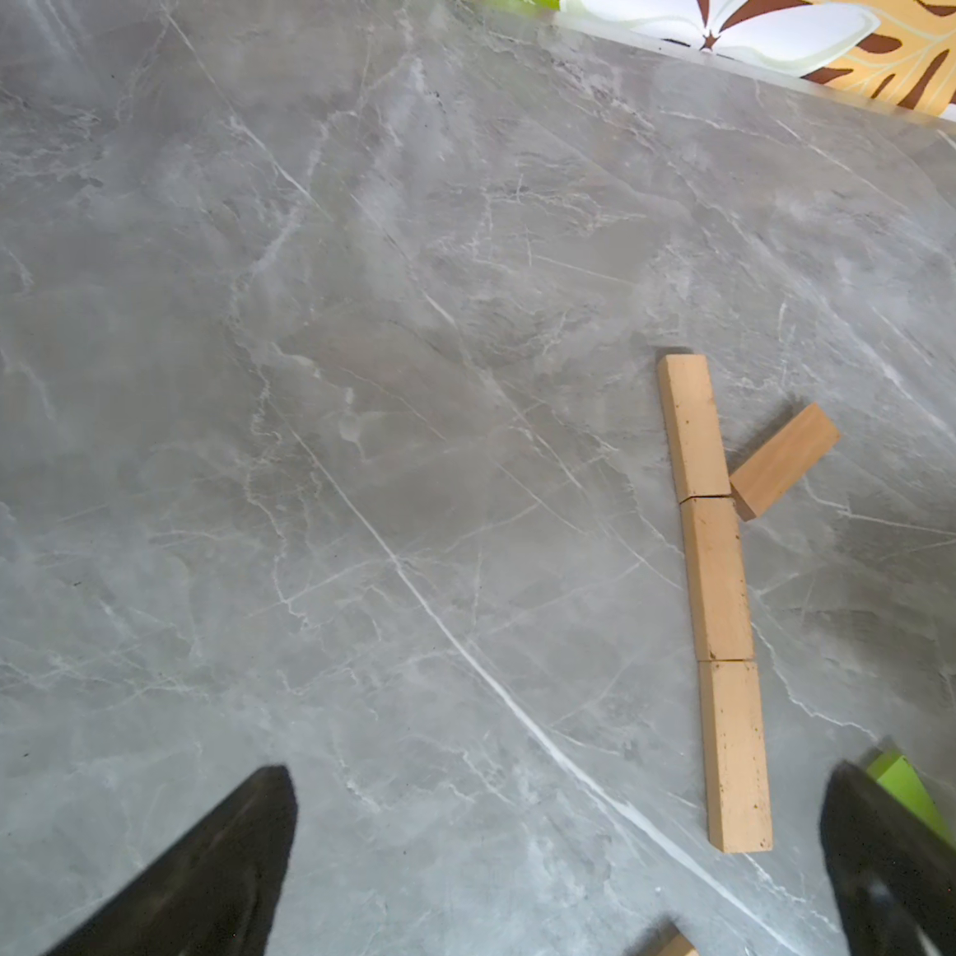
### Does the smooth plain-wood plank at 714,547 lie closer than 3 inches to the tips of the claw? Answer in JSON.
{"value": false}

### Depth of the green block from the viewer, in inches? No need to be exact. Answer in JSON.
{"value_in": 11}

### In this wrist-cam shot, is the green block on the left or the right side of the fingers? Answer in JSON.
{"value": "right"}

